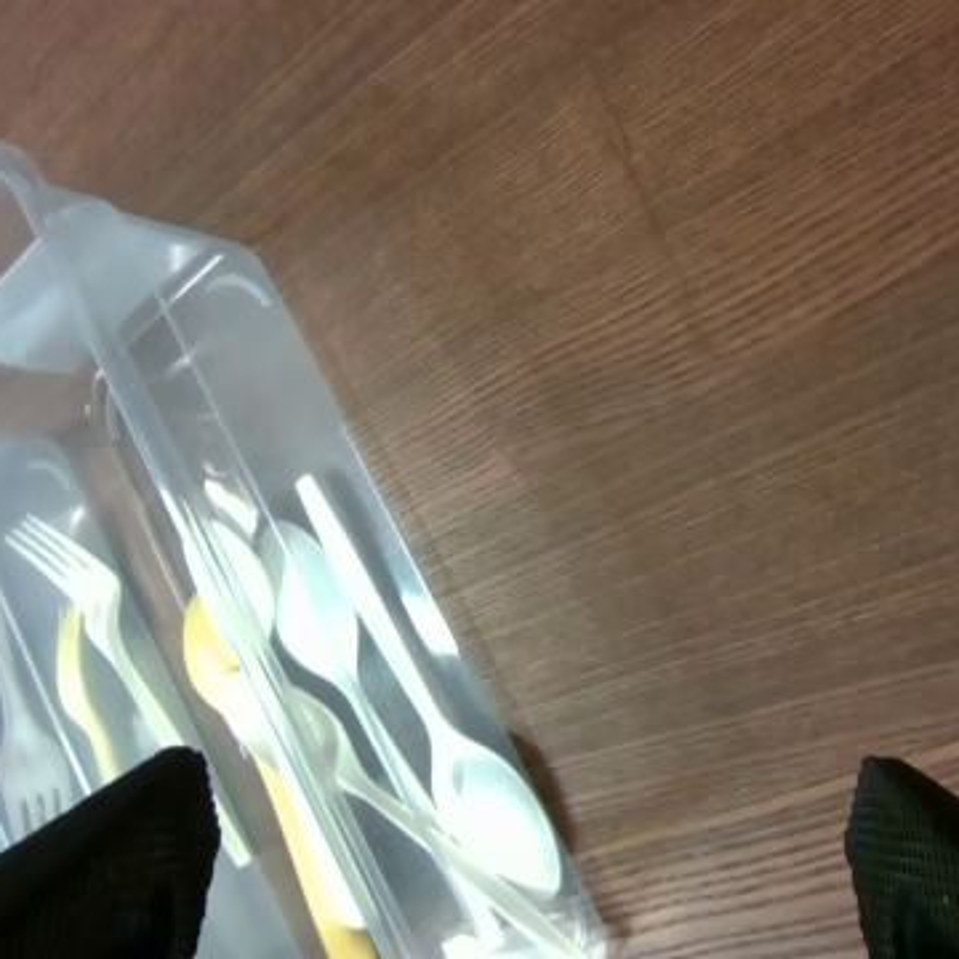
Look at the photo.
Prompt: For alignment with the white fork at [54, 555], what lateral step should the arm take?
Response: Probably 8.3 inches left.

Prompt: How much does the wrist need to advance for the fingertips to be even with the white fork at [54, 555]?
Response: 10.1 inches along the approach axis.

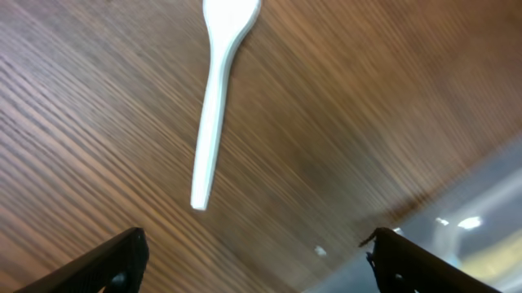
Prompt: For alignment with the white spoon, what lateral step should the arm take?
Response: Probably 0.6 inches left.

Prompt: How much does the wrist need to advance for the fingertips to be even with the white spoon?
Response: 3.6 inches along the approach axis.

